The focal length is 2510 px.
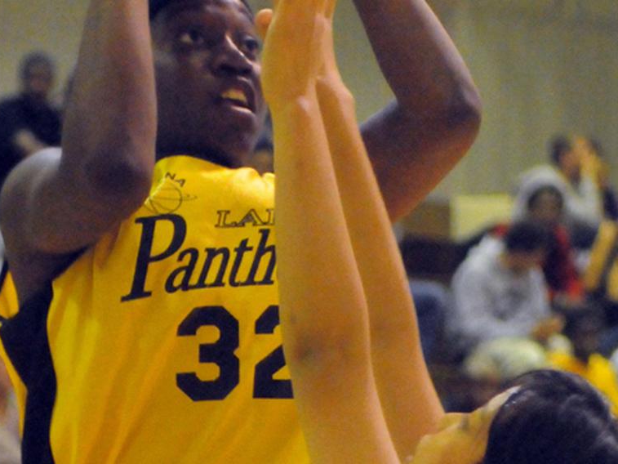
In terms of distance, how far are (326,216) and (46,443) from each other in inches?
40.4

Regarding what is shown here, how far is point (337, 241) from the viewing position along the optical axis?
260 centimetres

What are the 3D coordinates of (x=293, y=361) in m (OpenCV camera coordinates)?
(-0.02, 0.14, 2.67)

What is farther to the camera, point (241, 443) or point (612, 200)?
point (612, 200)

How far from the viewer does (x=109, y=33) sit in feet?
10.7

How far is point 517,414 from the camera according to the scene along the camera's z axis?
101 inches

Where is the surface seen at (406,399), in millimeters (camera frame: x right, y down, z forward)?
(115, 199, 2983)

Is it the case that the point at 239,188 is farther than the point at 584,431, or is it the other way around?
the point at 239,188

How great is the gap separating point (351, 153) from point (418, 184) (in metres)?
0.89

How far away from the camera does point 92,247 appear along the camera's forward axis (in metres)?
3.47

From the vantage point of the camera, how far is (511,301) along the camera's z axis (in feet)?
39.8

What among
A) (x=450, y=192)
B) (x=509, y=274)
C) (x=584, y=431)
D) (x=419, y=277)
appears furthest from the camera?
(x=450, y=192)

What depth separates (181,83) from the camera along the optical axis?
3615 mm

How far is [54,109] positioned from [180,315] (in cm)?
1008

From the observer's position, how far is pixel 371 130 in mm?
3751

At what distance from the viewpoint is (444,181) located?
18.3 m

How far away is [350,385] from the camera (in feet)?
8.76

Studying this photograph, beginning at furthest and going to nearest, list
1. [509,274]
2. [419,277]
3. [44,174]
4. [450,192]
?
[450,192], [419,277], [509,274], [44,174]

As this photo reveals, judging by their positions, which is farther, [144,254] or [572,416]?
[144,254]

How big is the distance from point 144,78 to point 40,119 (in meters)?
10.1

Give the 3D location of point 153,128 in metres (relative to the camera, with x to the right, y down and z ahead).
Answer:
(-0.20, -0.13, 3.26)

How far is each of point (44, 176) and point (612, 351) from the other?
385 inches

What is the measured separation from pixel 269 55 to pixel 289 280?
233 mm
